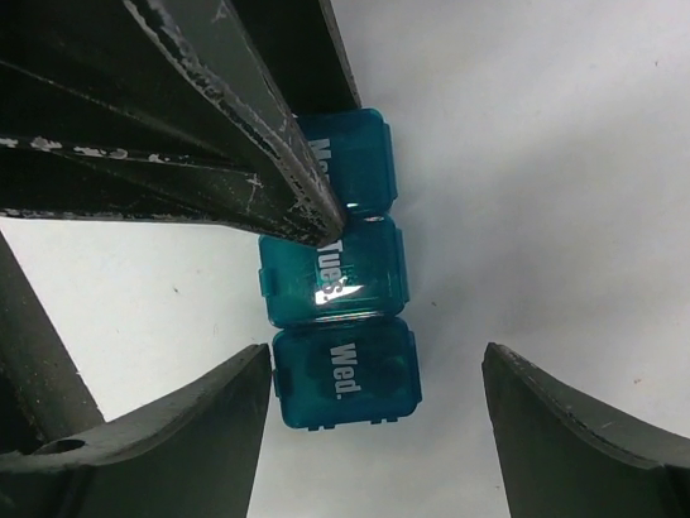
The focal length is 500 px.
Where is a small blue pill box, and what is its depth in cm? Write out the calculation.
Pixel: (341, 372)
Edge pixels: (274, 381), (417, 366)
Size in the image = sqrt((417 - 274)**2 + (381 - 366)**2) = 144 px
Real size ~ 4.2 cm
Depth = focal length * real size / size in the image = 500 * 4.2 / 144 = 14.6 cm
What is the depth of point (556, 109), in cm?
15.7
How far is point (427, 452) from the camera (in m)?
0.165
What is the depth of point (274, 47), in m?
0.129
